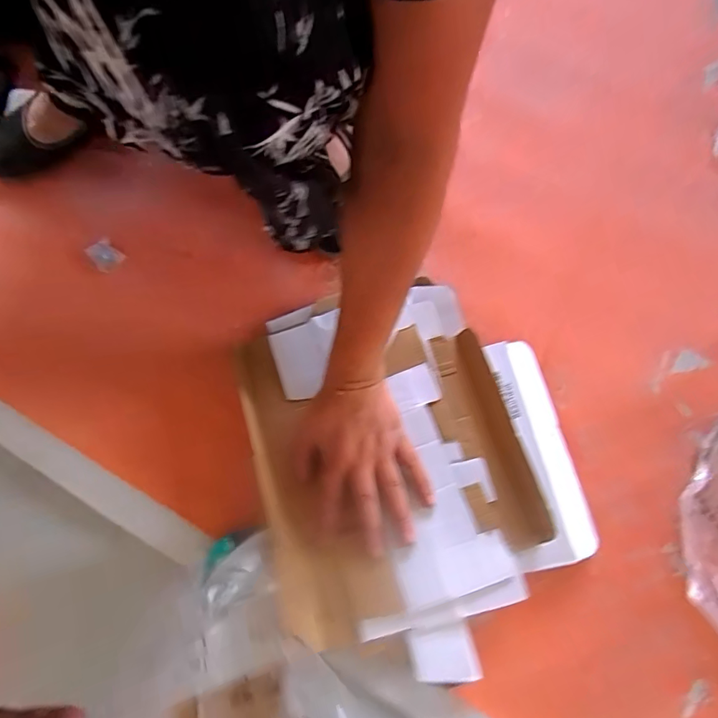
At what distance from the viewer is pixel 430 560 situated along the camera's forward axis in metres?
0.428

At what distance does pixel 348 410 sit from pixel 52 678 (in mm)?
400

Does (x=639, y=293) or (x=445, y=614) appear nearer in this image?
(x=445, y=614)

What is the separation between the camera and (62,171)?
1.972 ft

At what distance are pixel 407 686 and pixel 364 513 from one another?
161 millimetres

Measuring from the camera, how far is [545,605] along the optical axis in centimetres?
45.9

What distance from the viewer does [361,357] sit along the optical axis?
1.374ft

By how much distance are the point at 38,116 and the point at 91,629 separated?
0.592m

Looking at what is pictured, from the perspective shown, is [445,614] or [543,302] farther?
[543,302]

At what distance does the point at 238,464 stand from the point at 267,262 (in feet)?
0.780

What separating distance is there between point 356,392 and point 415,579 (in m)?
0.177

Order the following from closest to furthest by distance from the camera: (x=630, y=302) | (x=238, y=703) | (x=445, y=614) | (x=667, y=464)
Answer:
1. (x=238, y=703)
2. (x=445, y=614)
3. (x=667, y=464)
4. (x=630, y=302)

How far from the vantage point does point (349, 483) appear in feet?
1.464

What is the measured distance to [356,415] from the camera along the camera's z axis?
0.448 metres

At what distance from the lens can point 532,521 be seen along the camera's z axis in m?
0.425

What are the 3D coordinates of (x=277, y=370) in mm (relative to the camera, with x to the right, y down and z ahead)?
(-88, 12, 507)

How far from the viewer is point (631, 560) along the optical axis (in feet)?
1.468

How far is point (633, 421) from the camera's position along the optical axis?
47.8cm

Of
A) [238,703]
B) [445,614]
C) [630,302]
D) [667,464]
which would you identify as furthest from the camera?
[630,302]

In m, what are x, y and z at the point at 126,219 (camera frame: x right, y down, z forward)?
(-0.295, -0.177, 0.594)

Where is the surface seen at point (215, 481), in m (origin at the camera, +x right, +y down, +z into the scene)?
(-0.149, 0.128, 0.490)

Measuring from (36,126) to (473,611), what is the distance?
724 mm
